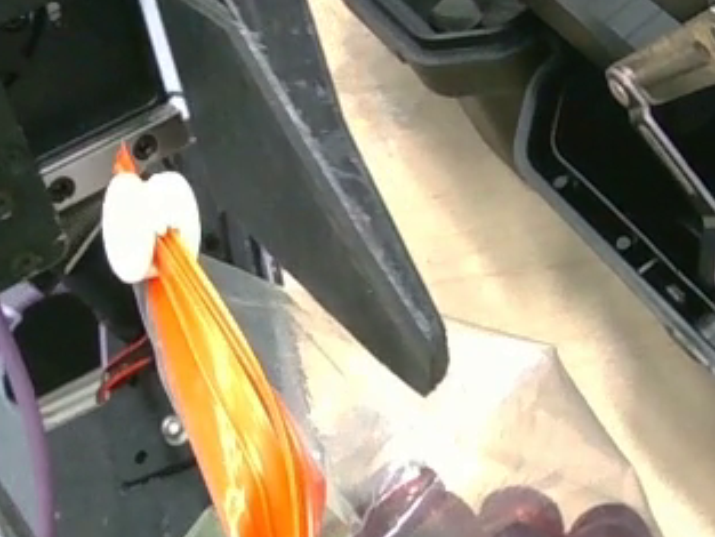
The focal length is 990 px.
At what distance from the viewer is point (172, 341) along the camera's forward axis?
0.444 feet

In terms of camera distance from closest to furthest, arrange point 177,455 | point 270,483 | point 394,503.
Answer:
point 270,483 < point 394,503 < point 177,455

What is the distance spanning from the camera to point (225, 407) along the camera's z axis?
125mm

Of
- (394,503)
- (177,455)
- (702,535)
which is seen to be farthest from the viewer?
(177,455)

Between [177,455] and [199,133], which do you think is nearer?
[199,133]

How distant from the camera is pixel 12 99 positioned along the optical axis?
17.7 centimetres

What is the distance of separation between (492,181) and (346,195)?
29.2 cm

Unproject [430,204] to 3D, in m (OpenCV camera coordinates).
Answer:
(0.032, -0.028, 0.448)

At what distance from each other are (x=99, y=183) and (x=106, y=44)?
0.091ft

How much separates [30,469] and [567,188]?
29.4 centimetres

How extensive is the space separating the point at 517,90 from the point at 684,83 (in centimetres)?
12.8

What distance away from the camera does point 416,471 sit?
6.38 inches

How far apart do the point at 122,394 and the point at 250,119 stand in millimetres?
318

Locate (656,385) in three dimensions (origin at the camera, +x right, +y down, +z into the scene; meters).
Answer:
(0.107, 0.042, 0.360)

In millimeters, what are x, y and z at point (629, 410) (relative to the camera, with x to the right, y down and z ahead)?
(97, 51, 360)

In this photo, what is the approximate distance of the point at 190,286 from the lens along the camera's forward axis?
13.6 centimetres

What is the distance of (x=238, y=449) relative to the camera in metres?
0.122

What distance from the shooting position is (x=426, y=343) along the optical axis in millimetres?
153

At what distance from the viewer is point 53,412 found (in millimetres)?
471

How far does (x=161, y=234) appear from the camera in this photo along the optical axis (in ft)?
0.457

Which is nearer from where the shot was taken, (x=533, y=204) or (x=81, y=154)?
(x=81, y=154)

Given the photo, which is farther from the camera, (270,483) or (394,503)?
(394,503)

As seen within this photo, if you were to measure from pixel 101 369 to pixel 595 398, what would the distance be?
23.5cm
